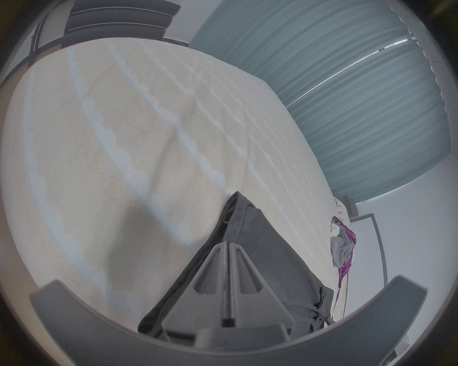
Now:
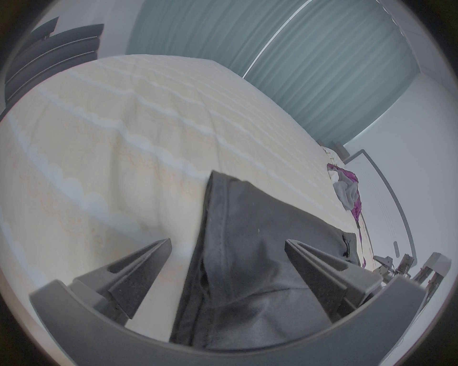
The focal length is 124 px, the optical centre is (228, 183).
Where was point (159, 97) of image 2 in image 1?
[213, 107]
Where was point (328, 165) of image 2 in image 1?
[334, 218]
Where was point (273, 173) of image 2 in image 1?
[281, 209]
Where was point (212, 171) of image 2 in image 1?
[237, 191]
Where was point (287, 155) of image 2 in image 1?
[299, 196]
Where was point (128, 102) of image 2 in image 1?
[187, 101]
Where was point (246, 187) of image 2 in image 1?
[258, 214]
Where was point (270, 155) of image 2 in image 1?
[285, 192]
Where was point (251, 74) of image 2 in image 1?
[294, 106]
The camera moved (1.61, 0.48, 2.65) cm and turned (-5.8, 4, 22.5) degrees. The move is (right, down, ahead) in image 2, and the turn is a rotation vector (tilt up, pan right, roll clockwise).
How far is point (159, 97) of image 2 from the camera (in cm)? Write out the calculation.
Same point in image 1: (213, 107)
Lens distortion: too large to triangulate
Depth ≈ 16.1 cm
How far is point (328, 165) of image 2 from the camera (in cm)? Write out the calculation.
Same point in image 1: (334, 218)
Lens distortion: too large to triangulate
Depth ≈ 68.4 cm
